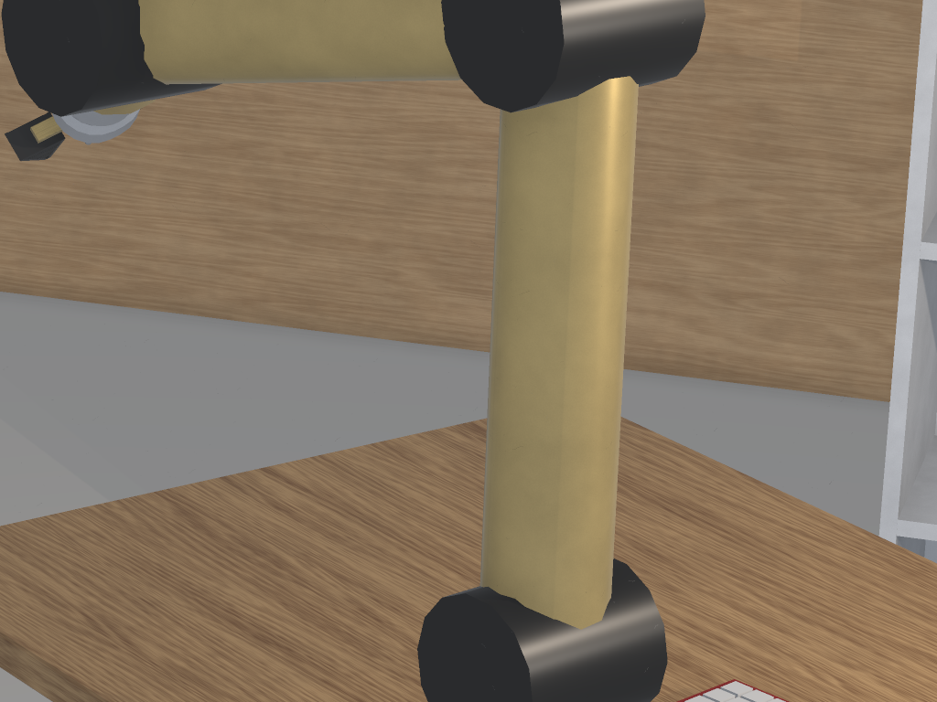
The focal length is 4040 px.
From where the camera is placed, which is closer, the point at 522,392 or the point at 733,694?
the point at 522,392

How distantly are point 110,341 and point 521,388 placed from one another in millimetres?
3183

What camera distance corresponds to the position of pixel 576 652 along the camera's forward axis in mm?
2555

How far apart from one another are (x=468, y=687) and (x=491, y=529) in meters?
0.104

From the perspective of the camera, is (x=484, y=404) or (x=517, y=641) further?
(x=484, y=404)

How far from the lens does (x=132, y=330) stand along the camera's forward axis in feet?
18.702

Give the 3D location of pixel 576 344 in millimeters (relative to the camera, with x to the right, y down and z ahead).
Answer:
(67, -4, 2499)

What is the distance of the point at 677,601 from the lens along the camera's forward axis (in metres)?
3.016

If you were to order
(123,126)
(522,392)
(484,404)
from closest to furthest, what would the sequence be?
(522,392) < (123,126) < (484,404)

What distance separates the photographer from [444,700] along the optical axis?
2.598 m

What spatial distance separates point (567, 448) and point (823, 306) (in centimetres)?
304.6

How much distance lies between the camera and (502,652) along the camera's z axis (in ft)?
8.349

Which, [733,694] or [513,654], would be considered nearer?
[513,654]

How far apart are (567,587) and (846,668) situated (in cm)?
42.4

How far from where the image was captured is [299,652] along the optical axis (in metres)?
2.896

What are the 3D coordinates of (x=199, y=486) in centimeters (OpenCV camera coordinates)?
(-21.3, 10.8, 319.9)

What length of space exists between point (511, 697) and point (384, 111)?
10.209ft

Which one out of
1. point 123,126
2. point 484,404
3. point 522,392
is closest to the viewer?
point 522,392

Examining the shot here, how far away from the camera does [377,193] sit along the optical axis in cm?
564.6

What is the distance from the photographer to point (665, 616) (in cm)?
298.8

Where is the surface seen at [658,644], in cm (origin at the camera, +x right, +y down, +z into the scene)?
(12.2, 19.0, 260.2)

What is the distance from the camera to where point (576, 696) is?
8.396 feet

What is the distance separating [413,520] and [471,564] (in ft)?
0.320
